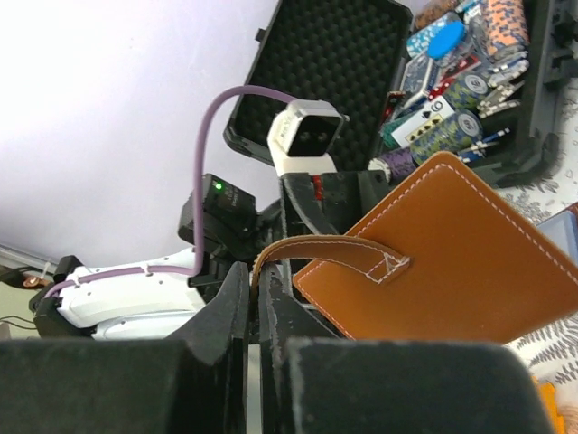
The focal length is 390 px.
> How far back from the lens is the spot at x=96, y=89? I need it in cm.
Somewhere near 60.4 centimeters.
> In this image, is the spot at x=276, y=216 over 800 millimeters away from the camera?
no
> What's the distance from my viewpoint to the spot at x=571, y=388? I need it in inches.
Roughly 12.6 inches.
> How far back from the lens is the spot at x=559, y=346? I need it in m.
Approximately 0.339 meters.
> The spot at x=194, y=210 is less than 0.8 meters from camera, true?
yes
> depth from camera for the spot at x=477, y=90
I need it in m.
0.437 meters from the camera.
